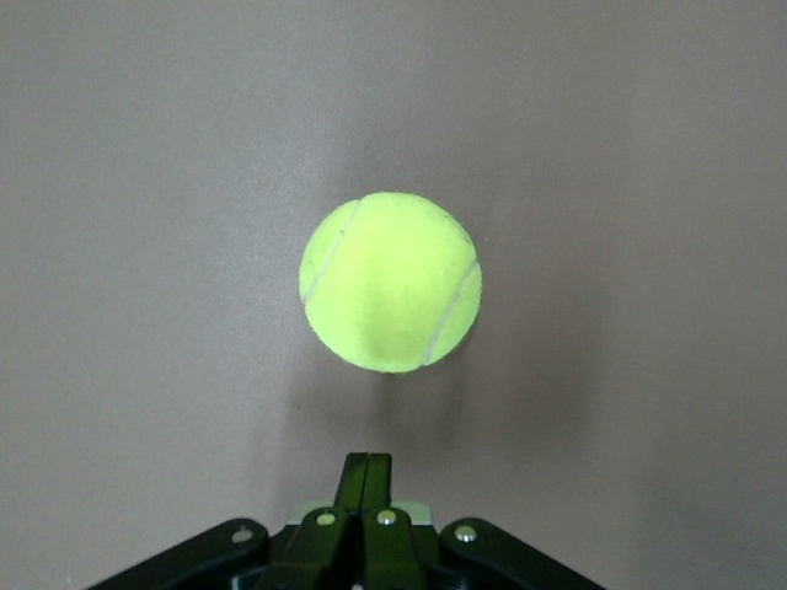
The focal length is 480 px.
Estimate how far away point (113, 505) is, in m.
0.202
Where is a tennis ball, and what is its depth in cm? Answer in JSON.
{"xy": [389, 267], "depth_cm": 15.5}
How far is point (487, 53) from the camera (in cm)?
20.2
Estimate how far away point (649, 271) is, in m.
0.207
